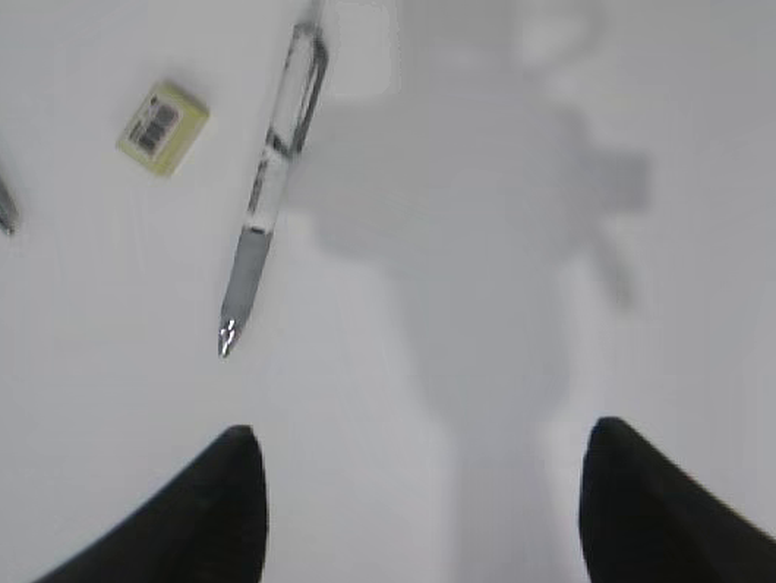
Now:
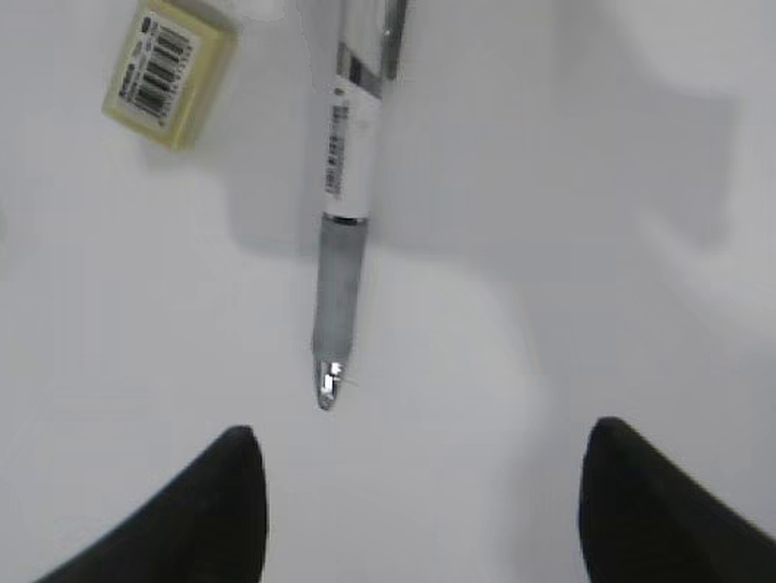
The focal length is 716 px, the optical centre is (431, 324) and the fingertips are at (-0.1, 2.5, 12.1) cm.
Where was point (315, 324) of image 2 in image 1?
[226, 294]
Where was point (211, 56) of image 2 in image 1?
[190, 123]
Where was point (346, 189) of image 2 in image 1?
[259, 212]
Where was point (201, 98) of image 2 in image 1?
[180, 147]
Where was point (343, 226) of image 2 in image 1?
[255, 234]
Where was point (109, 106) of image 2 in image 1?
[120, 143]
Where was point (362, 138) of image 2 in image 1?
[274, 181]
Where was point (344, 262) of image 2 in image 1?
[253, 258]
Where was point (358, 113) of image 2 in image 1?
[273, 167]
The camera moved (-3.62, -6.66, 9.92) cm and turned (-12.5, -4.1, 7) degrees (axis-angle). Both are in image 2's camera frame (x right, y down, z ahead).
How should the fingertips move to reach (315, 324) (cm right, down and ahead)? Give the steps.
In image 1: (226, 294)
Lens distortion: small
Without the rotation = (226, 294) rotated by (12.5, 4.1, -7) degrees = (264, 159)
Disparity in y = 159 − 324 = -165 px
Pixels from centre = 159 − 324 = -165 px
Depth = (focal length × move down − pixels from centre × move ahead) ÷ disparity = (716 × (-6.66) − (-165) × 9.92) ÷ (-165) = (-4768.56 − (-1636.8)) ÷ (-165) = -3131.76 ÷ (-165) = 19.0 cm
Right of the camera = (x − centre x) × depth ÷ focal length = (315 − 431) × 19.0 ÷ 716 = -3.1 cm
Down from the camera = (y − centre y) × depth ÷ focal length = (324 − 324) × 19.0 ÷ 716 = 0.0 cm
From the fingertips = (right, down, depth) − fingertips = (-3.1, 0.0, 19.0) − (-0.1, 2.5, 12.1) = (-3.0, -2.5, 6.9) cm
Would closing now pinch that exact spot? no
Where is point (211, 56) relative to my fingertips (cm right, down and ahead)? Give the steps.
In image 1: (190, 123)
Lens distortion: small
Without the rotation = (190, 123) rotated by (12.5, 4.1, -7) degrees = (194, -21)
Disparity in y = -21 − 56 = -77 px
Pixels from centre = -21 − 324 = -345 px
Depth = (focal length × move down − pixels from centre × move ahead) ÷ disparity = (716 × (-6.66) − (-345) × 9.92) ÷ (-77) = (-4768.56 − (-3422.4)) ÷ (-77) = -1346.16 ÷ (-77) = 17.5 cm
Right of the camera = (x − centre x) × depth ÷ focal length = (211 − 431) × 17.5 ÷ 716 = -5.4 cm
Down from the camera = (y − centre y) × depth ÷ focal length = (56 − 324) × 17.5 ÷ 716 = -6.6 cm
From the fingertips = (right, down, depth) − fingertips = (-5.4, -6.6, 17.5) − (-0.1, 2.5, 12.1) = (-5.3, -9.1, 5.4) cm
Would closing now pinch that exact spot? no
